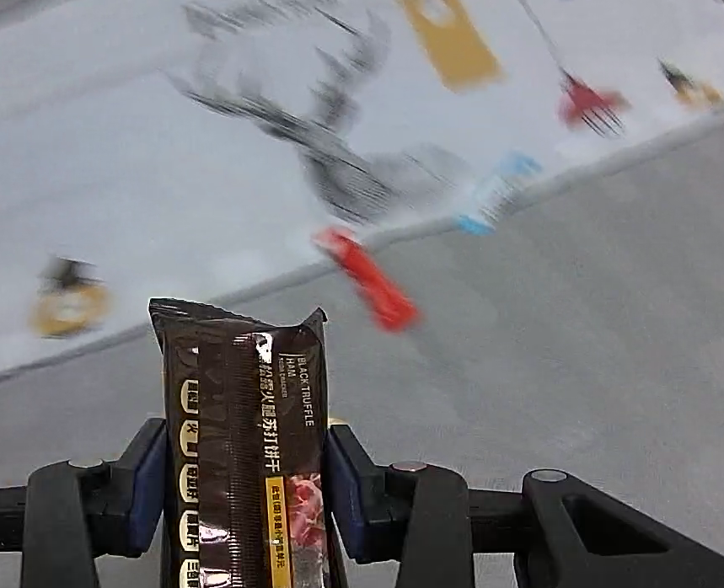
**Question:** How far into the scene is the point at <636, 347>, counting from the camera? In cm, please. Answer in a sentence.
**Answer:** The distance between the lens and the point at <636, 347> is 35.8cm.

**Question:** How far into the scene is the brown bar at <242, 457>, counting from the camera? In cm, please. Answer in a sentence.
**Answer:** The distance between the lens and the brown bar at <242, 457> is 12.2cm.

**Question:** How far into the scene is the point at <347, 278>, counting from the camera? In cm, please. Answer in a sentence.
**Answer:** The distance between the lens and the point at <347, 278> is 43.3cm.

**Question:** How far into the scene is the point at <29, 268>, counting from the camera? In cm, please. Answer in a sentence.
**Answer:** The distance between the lens and the point at <29, 268> is 44.8cm.

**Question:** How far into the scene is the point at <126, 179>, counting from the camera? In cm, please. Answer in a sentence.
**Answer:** The distance between the lens and the point at <126, 179> is 47.6cm.

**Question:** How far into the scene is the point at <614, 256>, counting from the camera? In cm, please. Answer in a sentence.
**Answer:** The distance between the lens and the point at <614, 256> is 42.1cm.

